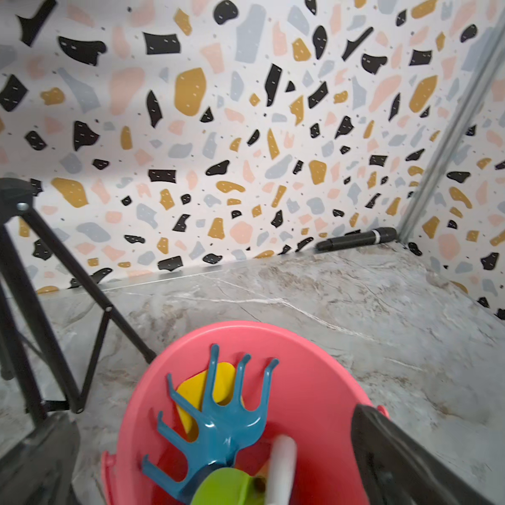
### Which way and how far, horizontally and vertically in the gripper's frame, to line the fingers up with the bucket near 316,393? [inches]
4 right, 6 down

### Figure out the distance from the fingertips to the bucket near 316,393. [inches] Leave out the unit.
9

